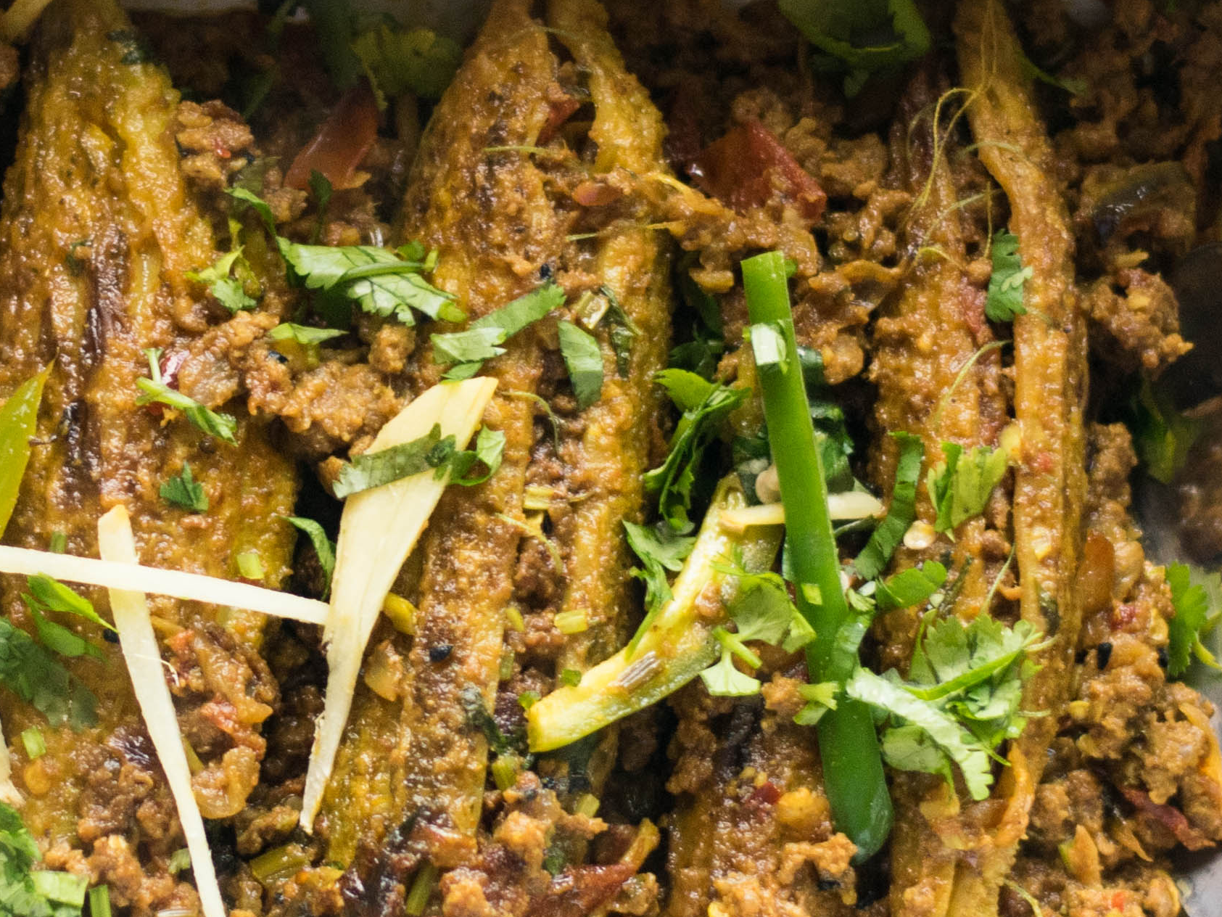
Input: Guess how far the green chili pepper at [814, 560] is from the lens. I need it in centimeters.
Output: It's roughly 28.5 cm from the lens.
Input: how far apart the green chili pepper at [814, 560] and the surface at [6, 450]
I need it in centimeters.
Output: It's about 9.0 cm.
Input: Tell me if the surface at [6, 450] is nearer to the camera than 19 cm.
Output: No
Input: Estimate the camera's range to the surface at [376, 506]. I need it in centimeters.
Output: I'd say 28.8 cm.
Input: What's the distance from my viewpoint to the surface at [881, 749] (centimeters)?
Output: 28.8 cm or so.
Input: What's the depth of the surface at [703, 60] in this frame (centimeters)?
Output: The camera is 30.5 cm from the surface at [703, 60].
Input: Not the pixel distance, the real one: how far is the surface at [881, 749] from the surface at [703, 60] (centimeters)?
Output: Just about 8.4 cm.
